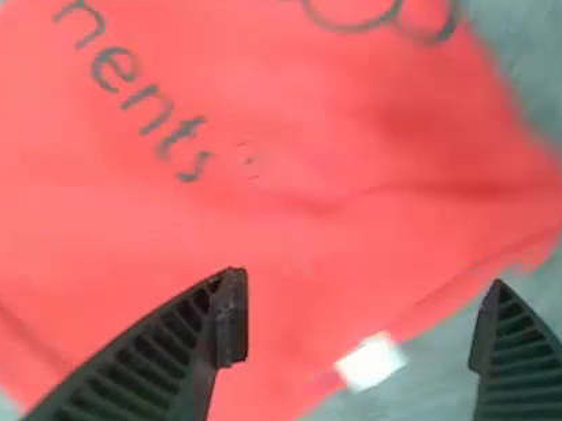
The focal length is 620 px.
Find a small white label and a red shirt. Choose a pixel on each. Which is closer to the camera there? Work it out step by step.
Small white label: pixel (370, 364), depth ≈ 21.9 cm
Red shirt: pixel (228, 132), depth ≈ 19.6 cm
Comparison: 19.6 < 21.9
Closer to the camera: red shirt
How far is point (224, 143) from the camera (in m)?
0.20
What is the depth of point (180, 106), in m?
0.19
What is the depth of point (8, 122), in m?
0.19
